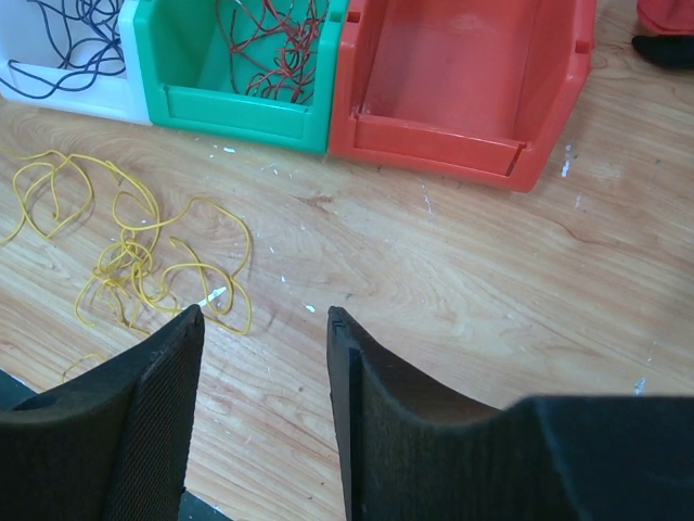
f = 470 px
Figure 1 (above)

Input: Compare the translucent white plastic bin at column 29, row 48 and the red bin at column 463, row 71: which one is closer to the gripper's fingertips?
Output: red bin
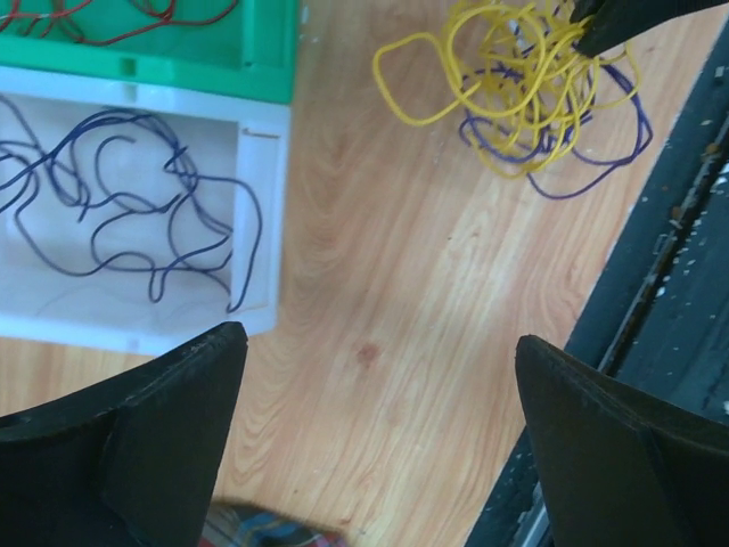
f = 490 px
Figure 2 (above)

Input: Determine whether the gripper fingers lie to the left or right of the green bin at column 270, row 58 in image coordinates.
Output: right
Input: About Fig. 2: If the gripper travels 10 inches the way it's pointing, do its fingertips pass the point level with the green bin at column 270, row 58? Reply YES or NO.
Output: YES
